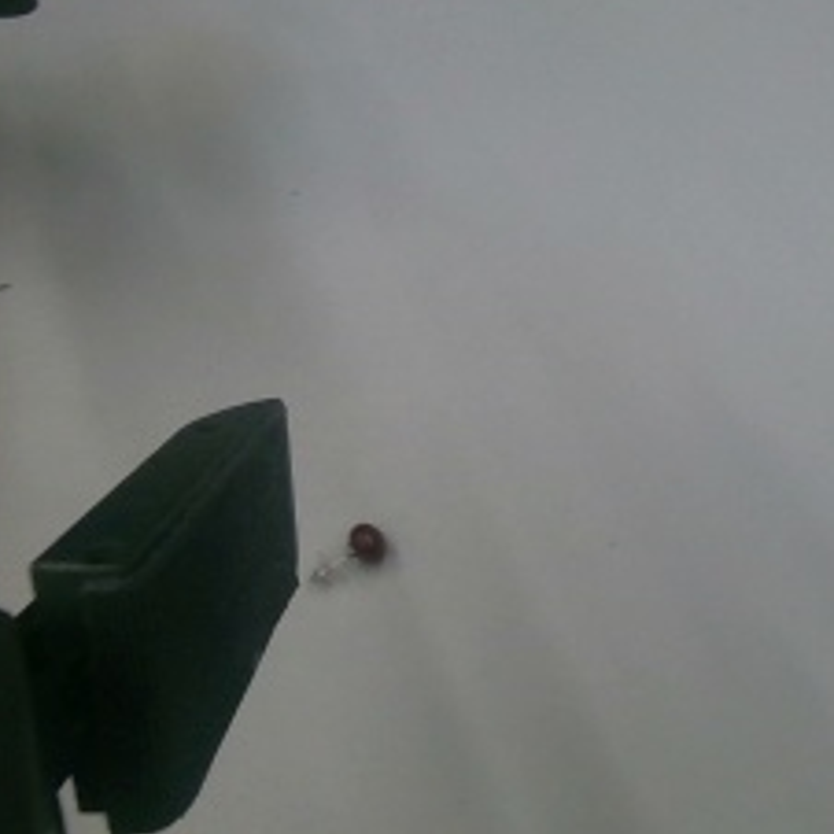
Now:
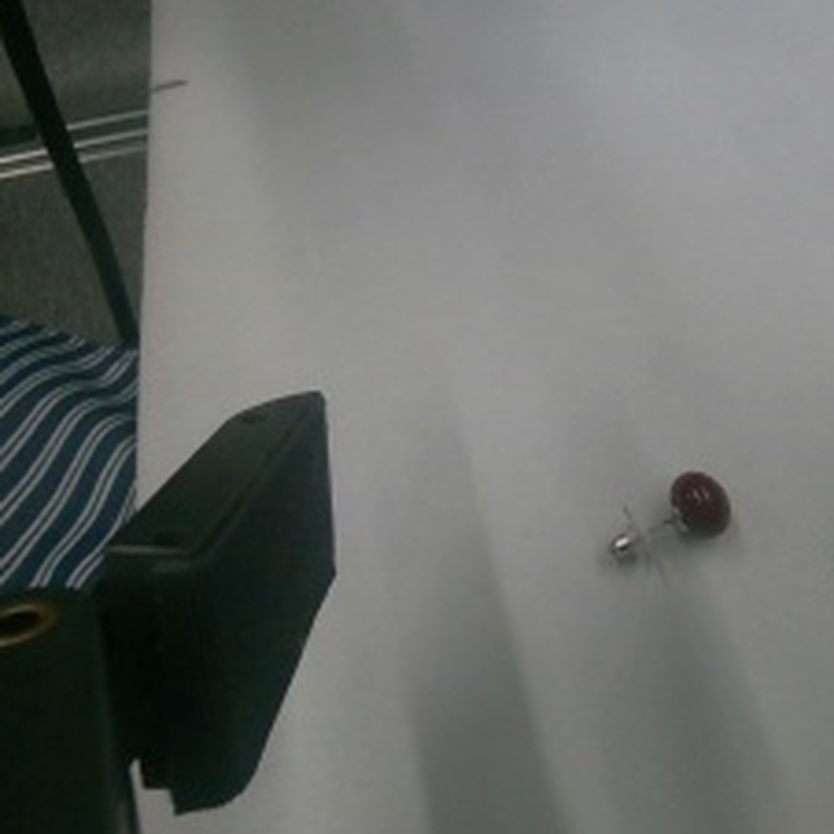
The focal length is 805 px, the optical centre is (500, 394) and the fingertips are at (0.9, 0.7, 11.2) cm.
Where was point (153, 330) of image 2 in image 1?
out of view
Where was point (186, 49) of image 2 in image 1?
[8, 259]
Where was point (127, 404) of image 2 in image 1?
out of view
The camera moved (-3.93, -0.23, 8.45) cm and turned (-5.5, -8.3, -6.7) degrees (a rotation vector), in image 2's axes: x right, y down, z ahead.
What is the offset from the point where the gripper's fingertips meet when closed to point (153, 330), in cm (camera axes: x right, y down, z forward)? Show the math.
Match in image 1: out of view, so can't triangulate
Estimated depth: about 16.1 cm
Right of the camera = (x - centre x) * depth / focal length = (153 - 500) * 16.1 / 805 = -6.9 cm
Down from the camera = (y - centre y) * depth / focal length = (330 - 394) * 16.1 / 805 = -1.3 cm
From the fingertips = (right, down, depth) - fingertips = (-6.9, -1.3, 16.1) - (0.9, 0.7, 11.2) = (-7.8, -2.0, 4.9) cm
Between the fingers? no
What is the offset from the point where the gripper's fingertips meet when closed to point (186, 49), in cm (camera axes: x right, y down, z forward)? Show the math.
Match in image 1: (8, 259)
Lens distortion: small
With the camera's turn undone = (8, 259) rotated by (5.5, 8.3, 6.7) degrees = (169, 143)
Shift in y = 143 - 49 = 94 px
Pixels from centre = 143 - 394 = -251 px
Depth = (focal length * move down - pixels from centre * move ahead) / shift = (805 * (-0.23) - (-251) * 8.45) / 94 = (-185.15 - (-2120.95)) / 94 = 1935.8 / 94 = 20.6 cm
Right of the camera = (x - centre x) * depth / focal length = (186 - 500) * 20.6 / 805 = -8.0 cm
Down from the camera = (y - centre y) * depth / focal length = (49 - 394) * 20.6 / 805 = -8.8 cm
From the fingertips = (right, down, depth) - fingertips = (-8.0, -8.8, 20.6) - (0.9, 0.7, 11.2) = (-8.9, -9.5, 9.4) cm
Between the fingers? no
